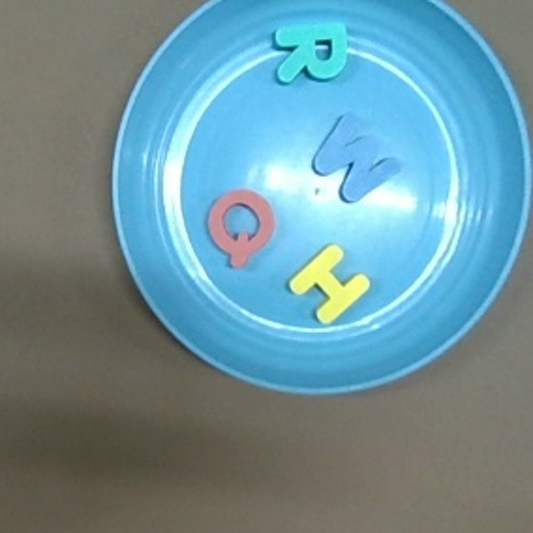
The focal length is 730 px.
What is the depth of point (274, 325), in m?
0.370
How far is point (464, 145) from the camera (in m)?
0.350
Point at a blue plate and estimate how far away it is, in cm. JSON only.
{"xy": [321, 175], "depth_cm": 35.7}
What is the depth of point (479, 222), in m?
0.353
